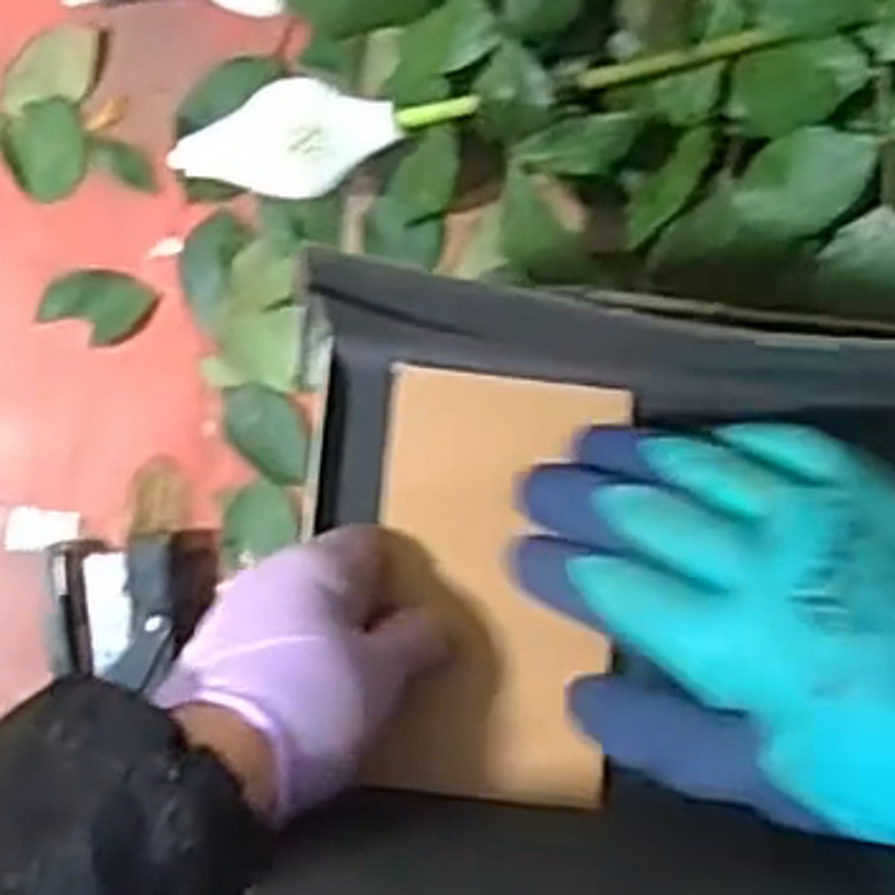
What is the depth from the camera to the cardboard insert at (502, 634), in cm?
47.9
